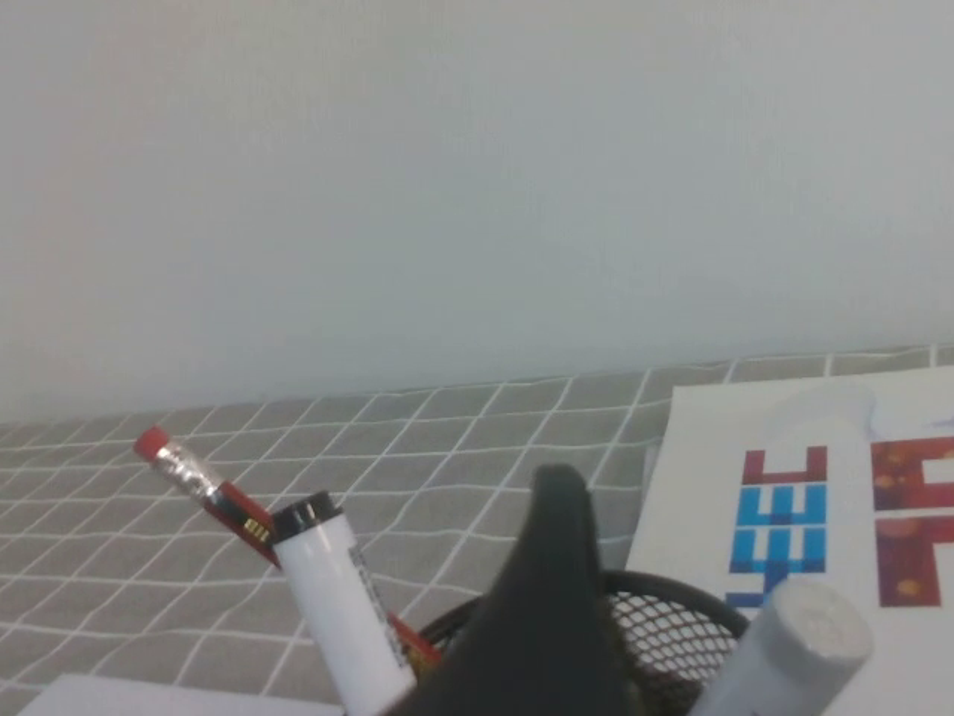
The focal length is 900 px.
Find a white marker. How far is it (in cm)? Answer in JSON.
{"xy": [316, 548], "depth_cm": 17.7}
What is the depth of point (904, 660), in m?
0.27
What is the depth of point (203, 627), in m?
0.41
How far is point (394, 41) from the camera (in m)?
0.49
